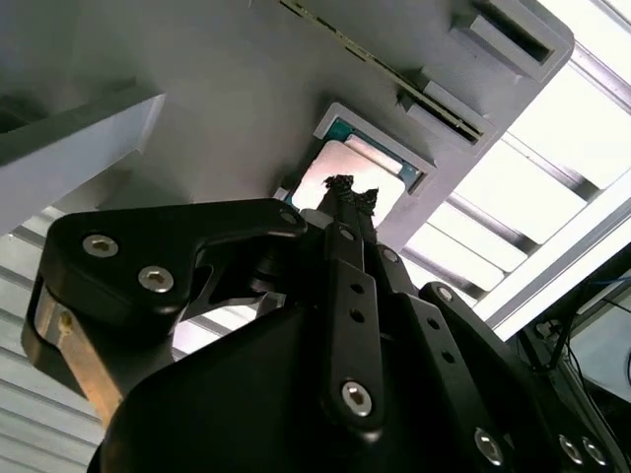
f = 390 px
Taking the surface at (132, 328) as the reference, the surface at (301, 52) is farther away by 9.9 cm.
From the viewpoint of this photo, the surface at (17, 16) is 17.0 cm away.
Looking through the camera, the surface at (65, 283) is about 7.0 cm away.
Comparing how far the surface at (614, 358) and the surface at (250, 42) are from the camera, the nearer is the surface at (250, 42).
